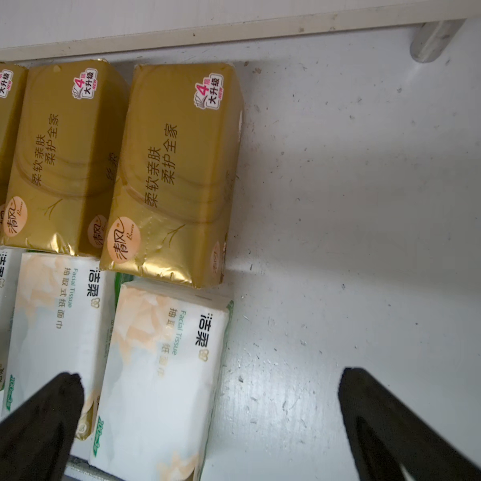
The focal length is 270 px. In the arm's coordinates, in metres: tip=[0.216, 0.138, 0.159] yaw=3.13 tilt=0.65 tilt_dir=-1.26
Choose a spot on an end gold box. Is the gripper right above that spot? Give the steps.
End gold box: at (173, 193)
Where the gripper would land: (246, 322)
Gap right in the picture ≈ -0.043 m
Gap up in the picture ≈ 0.094 m
Picture right, in the arm's axes = (cos(yaw), sin(yaw)) = (cos(3.13), sin(3.13)) = (-1.000, 0.012)
Picture up, in the arm's axes = (-sin(yaw), cos(yaw)) = (-0.012, -1.000)
Move = gap right × picture right + gap up × picture up = -0.043 × (-1.000, 0.012) + 0.094 × (-0.012, -1.000) = (0.042, -0.095) m
Target = tip + move = (0.216, 0.138) + (0.042, -0.095) = (0.258, 0.043) m
Length of the move = √(0.042² + (-0.095)²) = 0.104 m
Lined up (within 0.02 m)? 0.104 ≥ 0.02, so no
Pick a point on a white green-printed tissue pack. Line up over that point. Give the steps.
White green-printed tissue pack: at (162, 366)
Where the gripper would land: (246, 322)
Gap right in the picture ≈ -0.058 m
Gap up in the picture ≈ -0.025 m
Picture right, in the arm's axes = (cos(yaw), sin(yaw)) = (cos(3.13), sin(3.13)) = (-1.000, 0.012)
Picture up, in the arm's axes = (-sin(yaw), cos(yaw)) = (-0.012, -1.000)
Move = gap right × picture right + gap up × picture up = -0.058 × (-1.000, 0.012) + (-0.025) × (-0.012, -1.000) = (0.058, 0.024) m
Target = tip + move = (0.216, 0.138) + (0.058, 0.024) = (0.274, 0.162) m
Length of the move = √(0.058² + 0.024²) = 0.063 m
Lined up before the move (within 0.02 m)? 0.063 ≥ 0.02, so no
